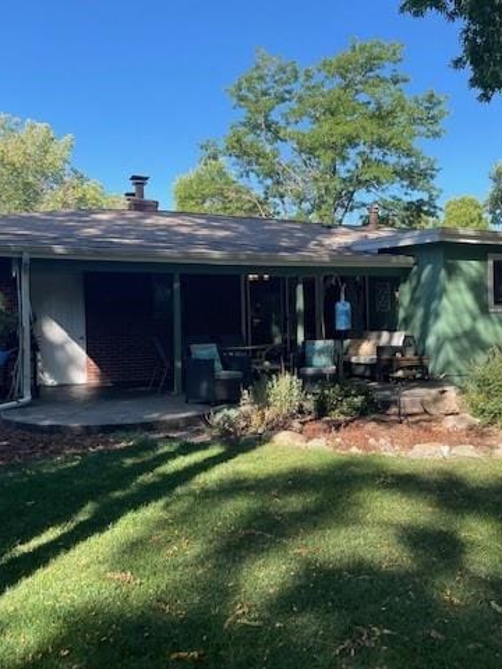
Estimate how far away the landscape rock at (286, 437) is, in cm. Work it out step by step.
Edge pixels: (270, 438), (306, 440)
Actual span ~ 36.0 cm
Span in the image = sqrt((306 - 270)**2 + (440 - 438)**2) = 36 px
Focal length ~ 710 px
Distance from the camera = focal length * actual span / span in the image = 710 * 36.0 / 36 = 710.0 cm
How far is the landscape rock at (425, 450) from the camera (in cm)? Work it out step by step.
Edge pixels: (407, 453), (449, 452)
Actual span ~ 39.5 cm
Span in the image = sqrt((449 - 407)**2 + (453 - 452)**2) = 42 px
Distance from the camera = focal length * actual span / span in the image = 710 * 39.5 / 42 = 667.7 cm
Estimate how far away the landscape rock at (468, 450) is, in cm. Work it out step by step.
Edge pixels: (450, 451), (483, 453)
Actual span ~ 31.6 cm
Span in the image = sqrt((483 - 450)**2 + (453 - 451)**2) = 33 px
Distance from the camera = focal length * actual span / span in the image = 710 * 31.6 / 33 = 679.9 cm
